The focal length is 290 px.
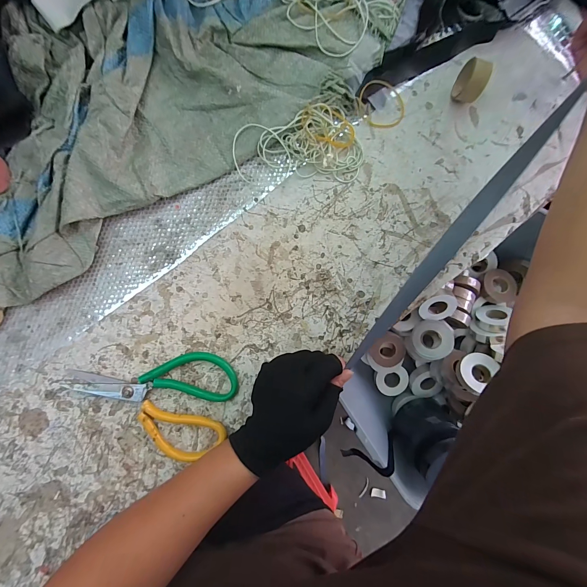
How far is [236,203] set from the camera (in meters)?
0.355

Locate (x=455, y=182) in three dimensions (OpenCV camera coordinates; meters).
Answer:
(0.207, -0.142, 0.367)

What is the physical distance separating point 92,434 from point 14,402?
9.7cm

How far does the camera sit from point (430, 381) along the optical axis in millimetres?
733

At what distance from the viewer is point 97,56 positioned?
330mm

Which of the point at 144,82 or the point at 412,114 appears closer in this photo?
the point at 144,82

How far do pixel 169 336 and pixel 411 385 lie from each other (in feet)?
2.064

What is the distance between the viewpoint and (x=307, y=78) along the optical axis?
34.6 cm

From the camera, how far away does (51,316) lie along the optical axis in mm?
341

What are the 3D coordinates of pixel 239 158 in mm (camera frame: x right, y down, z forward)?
(-66, -164, 349)

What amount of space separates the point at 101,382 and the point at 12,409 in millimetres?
109

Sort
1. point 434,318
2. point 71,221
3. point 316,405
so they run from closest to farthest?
1. point 316,405
2. point 71,221
3. point 434,318

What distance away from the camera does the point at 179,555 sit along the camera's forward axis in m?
0.277

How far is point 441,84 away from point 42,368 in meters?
0.604

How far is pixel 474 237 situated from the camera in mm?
362

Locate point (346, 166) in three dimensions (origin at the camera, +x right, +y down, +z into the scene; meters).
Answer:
(0.066, -0.159, 0.359)

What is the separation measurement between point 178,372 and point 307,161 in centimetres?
29.8

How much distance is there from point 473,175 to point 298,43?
269 mm

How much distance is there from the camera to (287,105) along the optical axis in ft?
1.112

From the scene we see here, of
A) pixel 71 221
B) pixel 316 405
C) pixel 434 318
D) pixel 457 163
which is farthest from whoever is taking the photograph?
pixel 434 318

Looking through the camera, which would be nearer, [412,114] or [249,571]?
[249,571]

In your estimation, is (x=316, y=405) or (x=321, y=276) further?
(x=321, y=276)

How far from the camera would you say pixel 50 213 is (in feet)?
1.036
